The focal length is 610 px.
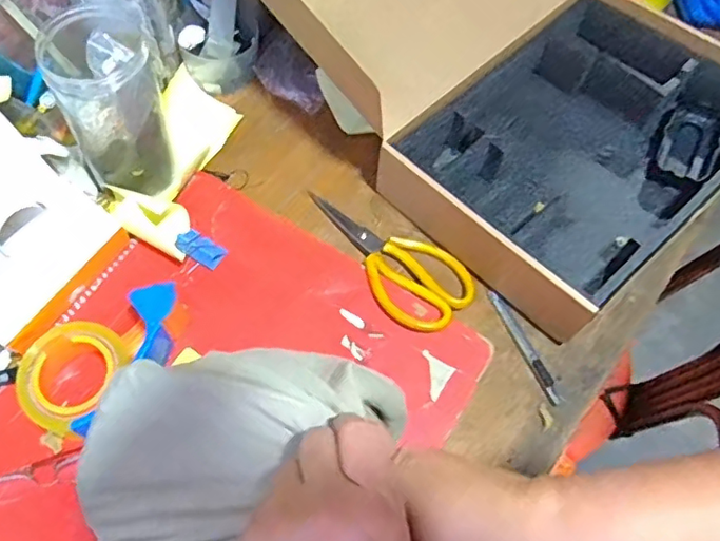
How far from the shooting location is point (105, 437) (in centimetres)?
34.5

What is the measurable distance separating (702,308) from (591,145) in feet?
2.788

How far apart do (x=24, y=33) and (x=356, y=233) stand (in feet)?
1.400

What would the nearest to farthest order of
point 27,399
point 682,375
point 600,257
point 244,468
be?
point 244,468
point 27,399
point 600,257
point 682,375

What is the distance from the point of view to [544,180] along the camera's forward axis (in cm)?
69.1

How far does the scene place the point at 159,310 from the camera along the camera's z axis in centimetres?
54.0

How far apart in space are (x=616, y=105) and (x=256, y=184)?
415 millimetres

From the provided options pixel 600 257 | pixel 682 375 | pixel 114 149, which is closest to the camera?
pixel 114 149

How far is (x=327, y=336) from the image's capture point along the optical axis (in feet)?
1.986

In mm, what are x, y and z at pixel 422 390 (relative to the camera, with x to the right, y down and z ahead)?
(56, 113, 590)

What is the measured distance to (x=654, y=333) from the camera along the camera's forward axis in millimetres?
1431

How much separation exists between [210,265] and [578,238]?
381mm

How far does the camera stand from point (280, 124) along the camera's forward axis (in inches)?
28.73

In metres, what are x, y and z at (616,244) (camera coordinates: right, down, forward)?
(0.255, -0.027, 0.652)

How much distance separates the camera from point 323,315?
24.08 inches

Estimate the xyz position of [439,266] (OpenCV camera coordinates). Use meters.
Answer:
(0.080, -0.005, 0.653)

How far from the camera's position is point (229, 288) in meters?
0.616

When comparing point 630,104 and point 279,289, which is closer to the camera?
point 279,289

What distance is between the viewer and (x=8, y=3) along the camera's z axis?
0.592 meters

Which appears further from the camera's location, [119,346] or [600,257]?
[600,257]

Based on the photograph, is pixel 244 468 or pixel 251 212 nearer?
pixel 244 468

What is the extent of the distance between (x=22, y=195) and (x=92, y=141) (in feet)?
0.281

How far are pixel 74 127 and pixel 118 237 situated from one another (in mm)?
119
